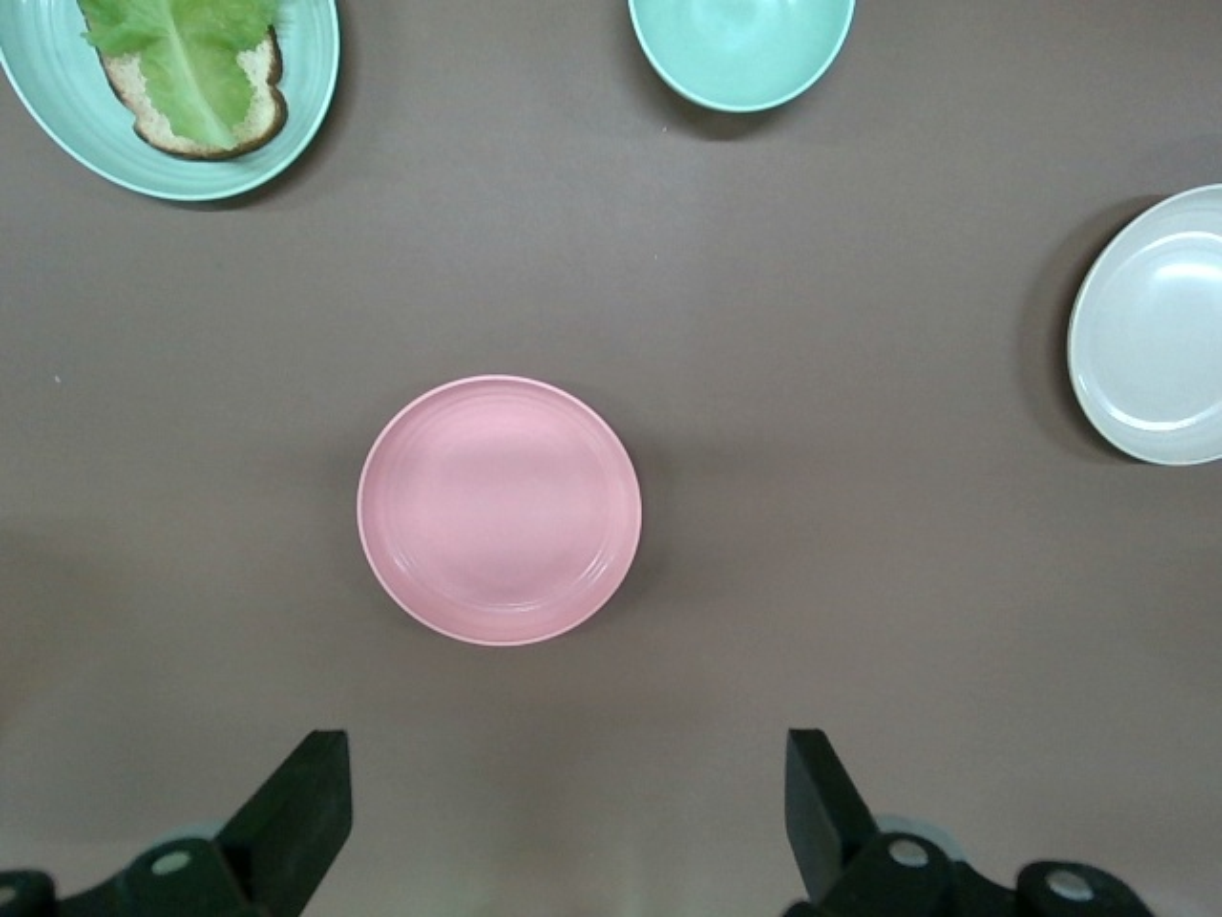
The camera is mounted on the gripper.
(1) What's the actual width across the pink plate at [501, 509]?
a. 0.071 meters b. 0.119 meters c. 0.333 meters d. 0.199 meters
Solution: d. 0.199 meters
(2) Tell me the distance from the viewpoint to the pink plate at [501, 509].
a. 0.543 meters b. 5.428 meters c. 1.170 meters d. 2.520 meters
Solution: a. 0.543 meters
